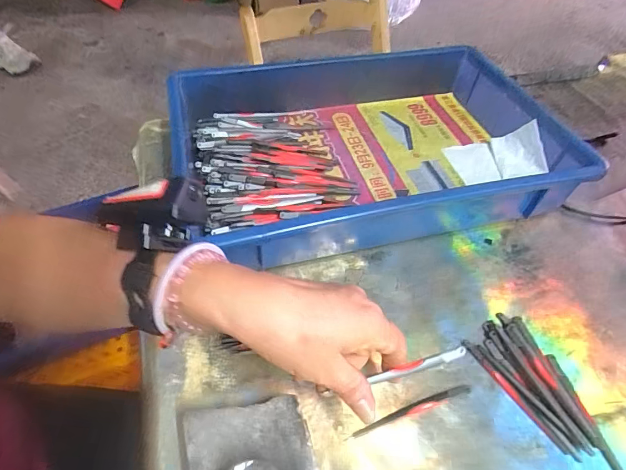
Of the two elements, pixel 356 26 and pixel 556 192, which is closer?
pixel 556 192

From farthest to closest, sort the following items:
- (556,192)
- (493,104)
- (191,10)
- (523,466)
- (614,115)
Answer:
(191,10) > (614,115) > (493,104) > (556,192) > (523,466)

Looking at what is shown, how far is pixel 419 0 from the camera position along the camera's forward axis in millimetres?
2189

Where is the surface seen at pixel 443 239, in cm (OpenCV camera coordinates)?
(14.2, 0.5, 42.3)

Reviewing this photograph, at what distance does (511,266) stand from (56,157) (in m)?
1.490

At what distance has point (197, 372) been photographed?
32.2cm

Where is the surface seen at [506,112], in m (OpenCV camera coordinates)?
(0.252, -0.160, 0.508)

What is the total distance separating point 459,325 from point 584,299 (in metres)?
0.135

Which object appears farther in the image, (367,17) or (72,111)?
(72,111)

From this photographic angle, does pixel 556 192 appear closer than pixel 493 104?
Yes

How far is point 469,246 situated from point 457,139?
18.9cm

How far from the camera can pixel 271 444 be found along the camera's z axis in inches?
10.06

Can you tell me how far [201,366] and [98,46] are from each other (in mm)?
2089

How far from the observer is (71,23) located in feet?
6.698

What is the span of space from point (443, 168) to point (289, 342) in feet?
1.163

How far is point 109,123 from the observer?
1.510m

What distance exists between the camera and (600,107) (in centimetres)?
61.6

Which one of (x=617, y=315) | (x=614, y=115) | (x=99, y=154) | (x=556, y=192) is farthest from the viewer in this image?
(x=99, y=154)

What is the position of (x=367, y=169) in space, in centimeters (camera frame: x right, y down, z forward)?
(6.9, -8.2, 48.9)

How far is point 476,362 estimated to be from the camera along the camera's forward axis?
1.094ft

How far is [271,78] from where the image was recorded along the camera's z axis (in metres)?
0.526

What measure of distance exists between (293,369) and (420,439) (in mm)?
136

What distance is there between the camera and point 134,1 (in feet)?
7.568
